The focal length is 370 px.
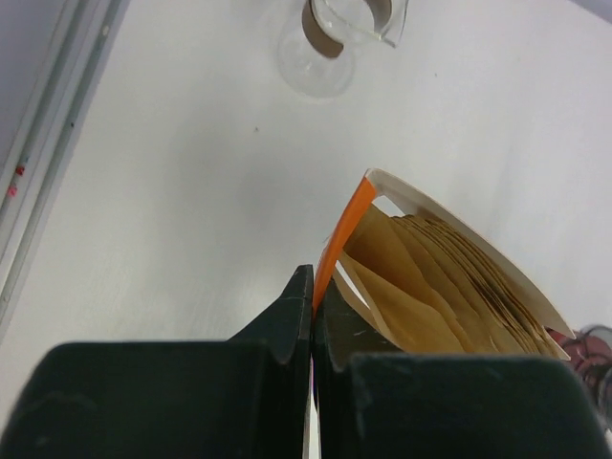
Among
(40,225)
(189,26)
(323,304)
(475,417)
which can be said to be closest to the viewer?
(475,417)

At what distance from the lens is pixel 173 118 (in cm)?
36.5

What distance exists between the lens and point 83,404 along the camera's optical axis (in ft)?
0.101

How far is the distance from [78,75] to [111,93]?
4.2 centimetres

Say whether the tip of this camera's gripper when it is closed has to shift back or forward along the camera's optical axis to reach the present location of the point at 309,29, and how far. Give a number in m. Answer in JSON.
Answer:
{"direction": "forward", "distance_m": 0.158}

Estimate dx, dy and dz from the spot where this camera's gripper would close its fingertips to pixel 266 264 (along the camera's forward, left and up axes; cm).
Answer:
(23.8, 4.7, -1.6)

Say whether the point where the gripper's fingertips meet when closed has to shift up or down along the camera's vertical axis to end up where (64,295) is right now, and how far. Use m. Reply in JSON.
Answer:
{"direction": "down", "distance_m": 0.041}

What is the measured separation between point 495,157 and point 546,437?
1.586ft

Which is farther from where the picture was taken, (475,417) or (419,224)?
(419,224)

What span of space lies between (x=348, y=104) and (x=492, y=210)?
0.218 m

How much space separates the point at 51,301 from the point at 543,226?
0.555 metres

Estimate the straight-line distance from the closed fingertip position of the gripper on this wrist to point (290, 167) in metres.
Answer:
0.259

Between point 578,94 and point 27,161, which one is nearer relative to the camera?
point 27,161

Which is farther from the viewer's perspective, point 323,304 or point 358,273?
point 358,273

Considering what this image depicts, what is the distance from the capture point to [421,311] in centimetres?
14.6

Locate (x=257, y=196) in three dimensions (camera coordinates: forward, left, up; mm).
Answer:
(385, 55, 35)

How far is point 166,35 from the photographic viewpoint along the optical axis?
1.193 feet

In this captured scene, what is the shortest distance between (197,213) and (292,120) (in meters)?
0.138

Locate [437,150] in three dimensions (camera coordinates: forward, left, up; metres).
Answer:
(0.434, -0.148, 0.093)

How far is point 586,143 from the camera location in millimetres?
486

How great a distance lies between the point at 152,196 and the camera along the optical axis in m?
0.361

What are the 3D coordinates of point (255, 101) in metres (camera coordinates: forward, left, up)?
(0.384, 0.057, 0.132)

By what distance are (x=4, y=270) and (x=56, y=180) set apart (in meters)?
0.092

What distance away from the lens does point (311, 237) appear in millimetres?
399

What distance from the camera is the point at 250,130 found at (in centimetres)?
38.3

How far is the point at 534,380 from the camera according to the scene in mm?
32

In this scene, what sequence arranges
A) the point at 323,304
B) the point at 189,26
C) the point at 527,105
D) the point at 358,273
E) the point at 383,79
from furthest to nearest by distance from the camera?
the point at 527,105, the point at 383,79, the point at 189,26, the point at 358,273, the point at 323,304
